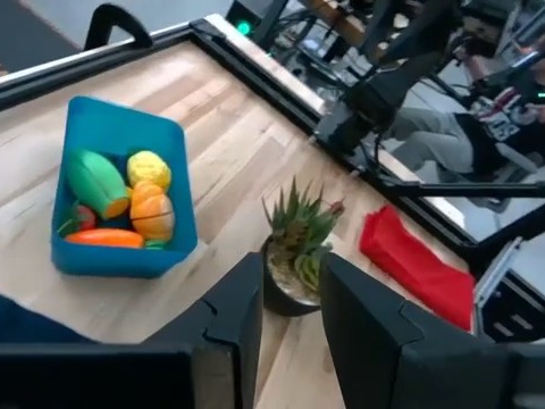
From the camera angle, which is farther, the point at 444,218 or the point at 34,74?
the point at 444,218

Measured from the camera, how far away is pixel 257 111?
0.694 metres

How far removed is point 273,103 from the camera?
2.425 ft

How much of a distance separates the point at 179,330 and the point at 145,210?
328 mm

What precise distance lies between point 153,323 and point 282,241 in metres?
0.153

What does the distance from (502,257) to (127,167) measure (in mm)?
695

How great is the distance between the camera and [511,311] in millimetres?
798

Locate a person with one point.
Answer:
[518, 97]

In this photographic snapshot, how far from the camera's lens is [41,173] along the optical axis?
37.9 centimetres

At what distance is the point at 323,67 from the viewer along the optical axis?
9.231ft

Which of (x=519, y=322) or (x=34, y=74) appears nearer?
(x=34, y=74)

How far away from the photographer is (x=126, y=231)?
0.387 metres

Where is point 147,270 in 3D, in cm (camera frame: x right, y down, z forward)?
(-12.2, 6.5, 35.4)

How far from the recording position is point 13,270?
1.018 feet

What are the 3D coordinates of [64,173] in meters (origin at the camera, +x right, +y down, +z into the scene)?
(-0.215, -0.032, 0.371)

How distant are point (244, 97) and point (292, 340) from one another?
0.460m

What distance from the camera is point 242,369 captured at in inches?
2.41

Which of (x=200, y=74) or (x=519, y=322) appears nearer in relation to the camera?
(x=200, y=74)
